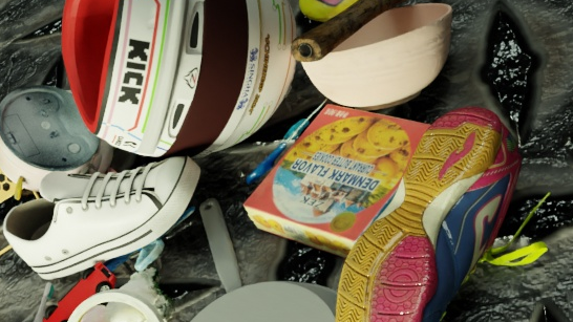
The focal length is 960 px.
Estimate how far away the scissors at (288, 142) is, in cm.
95.8
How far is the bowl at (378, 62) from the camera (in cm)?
95.0
